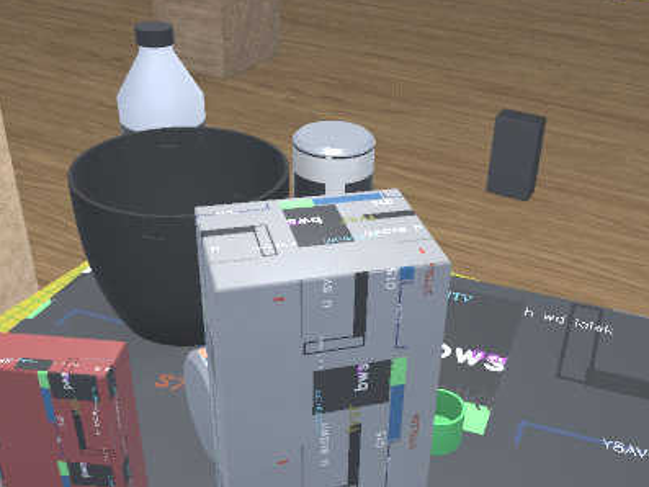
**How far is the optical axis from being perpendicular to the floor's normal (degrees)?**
Approx. 30 deg.

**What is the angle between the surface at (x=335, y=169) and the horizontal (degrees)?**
Approx. 90 deg.

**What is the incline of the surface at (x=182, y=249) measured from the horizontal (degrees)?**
Approx. 88 deg.

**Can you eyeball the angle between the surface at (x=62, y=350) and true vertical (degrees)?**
Approx. 90 deg.

